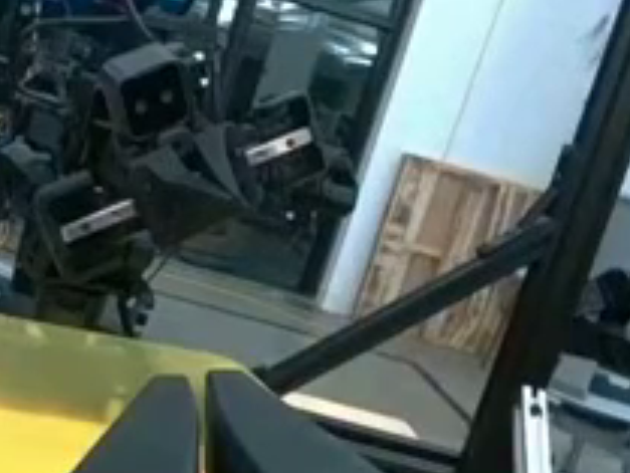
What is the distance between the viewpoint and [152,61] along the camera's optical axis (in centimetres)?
61.5

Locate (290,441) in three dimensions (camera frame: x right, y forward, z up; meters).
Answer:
(-0.002, 0.086, -0.018)

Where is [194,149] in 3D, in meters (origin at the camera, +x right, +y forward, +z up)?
(-0.077, 0.610, 0.055)

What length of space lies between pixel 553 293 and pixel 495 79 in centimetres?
386.0

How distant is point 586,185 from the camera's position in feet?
2.679

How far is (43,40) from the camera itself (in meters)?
0.555

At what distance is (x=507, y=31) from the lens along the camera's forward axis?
454.3 cm

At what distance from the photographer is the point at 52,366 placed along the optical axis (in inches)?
23.89

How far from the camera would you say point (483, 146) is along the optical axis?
4639 millimetres

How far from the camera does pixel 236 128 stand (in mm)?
628

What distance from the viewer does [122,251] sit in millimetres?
620

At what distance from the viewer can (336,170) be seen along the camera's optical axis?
0.660 meters

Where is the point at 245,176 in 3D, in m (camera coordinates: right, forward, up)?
(-0.046, 0.624, 0.038)
